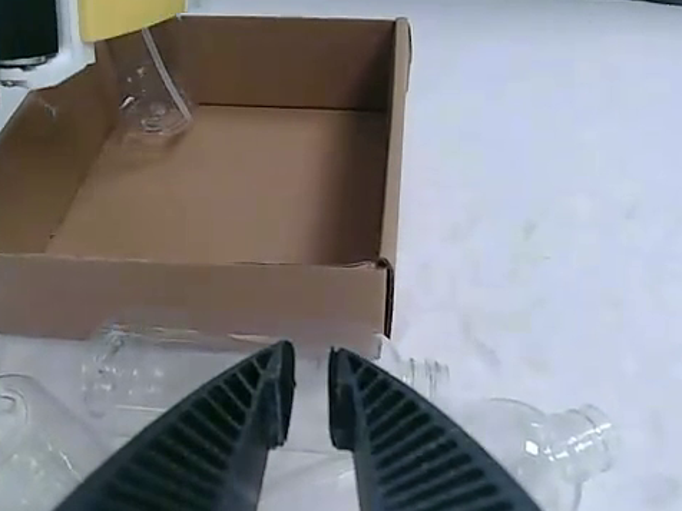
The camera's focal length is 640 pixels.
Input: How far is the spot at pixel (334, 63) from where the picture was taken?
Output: around 30.0 cm
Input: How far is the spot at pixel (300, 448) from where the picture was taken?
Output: around 20.7 cm
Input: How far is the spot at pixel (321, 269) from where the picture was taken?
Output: around 19.2 cm
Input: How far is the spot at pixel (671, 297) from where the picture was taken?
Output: around 24.2 cm
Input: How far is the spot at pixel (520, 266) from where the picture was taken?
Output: around 25.6 cm
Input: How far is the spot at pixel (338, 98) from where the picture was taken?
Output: around 31.3 cm
